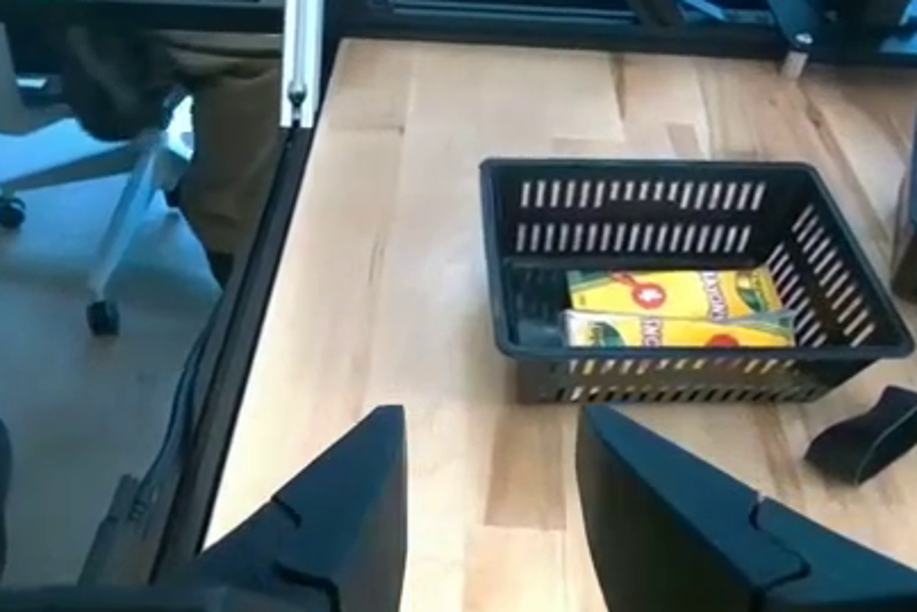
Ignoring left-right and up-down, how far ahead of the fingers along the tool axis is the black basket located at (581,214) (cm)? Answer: 25 cm
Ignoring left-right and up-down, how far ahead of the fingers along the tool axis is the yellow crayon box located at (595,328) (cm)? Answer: 18 cm
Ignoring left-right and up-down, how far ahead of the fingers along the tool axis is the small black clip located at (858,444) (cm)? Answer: 15 cm
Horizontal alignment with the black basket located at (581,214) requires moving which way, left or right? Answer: right
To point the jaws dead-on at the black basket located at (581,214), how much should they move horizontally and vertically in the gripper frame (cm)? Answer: right by 6 cm, down by 3 cm
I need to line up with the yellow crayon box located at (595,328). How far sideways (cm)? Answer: right by 5 cm
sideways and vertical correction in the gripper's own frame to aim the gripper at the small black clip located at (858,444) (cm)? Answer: right by 15 cm, down by 9 cm
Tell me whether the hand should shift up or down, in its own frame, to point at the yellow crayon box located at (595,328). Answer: down
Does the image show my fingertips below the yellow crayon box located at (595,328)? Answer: yes
